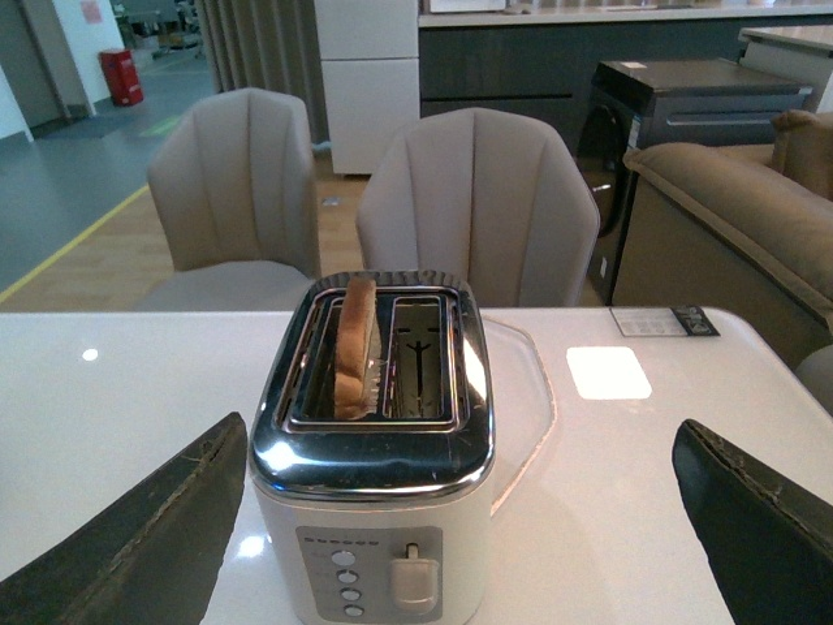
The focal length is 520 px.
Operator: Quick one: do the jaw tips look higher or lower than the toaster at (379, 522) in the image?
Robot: In the image, the jaw tips appear higher than the toaster at (379, 522).
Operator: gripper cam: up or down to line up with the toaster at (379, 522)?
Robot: The answer is down.
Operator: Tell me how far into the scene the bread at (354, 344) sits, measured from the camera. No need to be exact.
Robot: The bread at (354, 344) sits about 34 centimetres away.
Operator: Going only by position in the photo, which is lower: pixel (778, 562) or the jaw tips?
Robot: In the photo, pixel (778, 562) appears lower than the jaw tips.
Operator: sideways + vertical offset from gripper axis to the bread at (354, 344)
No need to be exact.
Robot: It's 5 centimetres to the left and 11 centimetres down.
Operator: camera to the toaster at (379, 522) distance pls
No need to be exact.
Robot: 28 centimetres.
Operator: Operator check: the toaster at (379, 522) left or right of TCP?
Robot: Looks like left.
